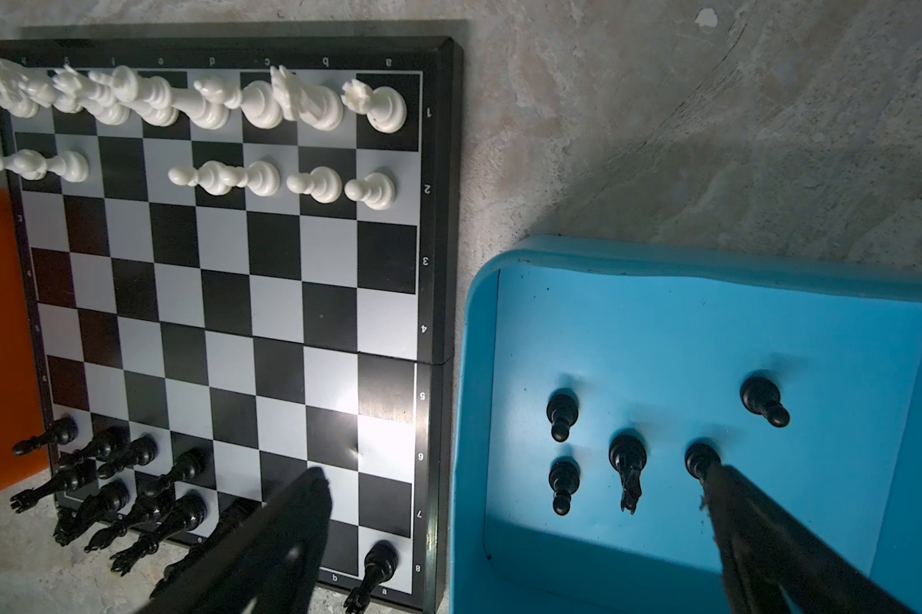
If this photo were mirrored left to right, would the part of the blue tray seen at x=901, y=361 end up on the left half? Yes.
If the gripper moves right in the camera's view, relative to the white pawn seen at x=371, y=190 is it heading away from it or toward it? Away from it.
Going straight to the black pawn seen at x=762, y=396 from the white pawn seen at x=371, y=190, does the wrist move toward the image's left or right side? Right.
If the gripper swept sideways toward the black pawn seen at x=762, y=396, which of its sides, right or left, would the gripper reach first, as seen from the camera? Left.
